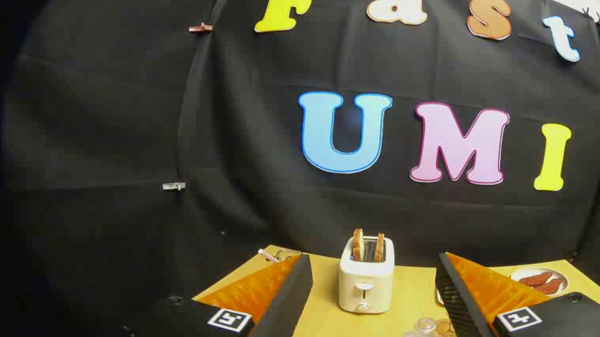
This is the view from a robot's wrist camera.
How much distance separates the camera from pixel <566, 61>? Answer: 21 in.
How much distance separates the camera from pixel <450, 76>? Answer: 28 in.
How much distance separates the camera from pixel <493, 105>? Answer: 26 in.
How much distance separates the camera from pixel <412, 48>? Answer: 29 in.
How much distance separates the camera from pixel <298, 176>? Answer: 34 in.
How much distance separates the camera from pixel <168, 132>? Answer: 33 in.
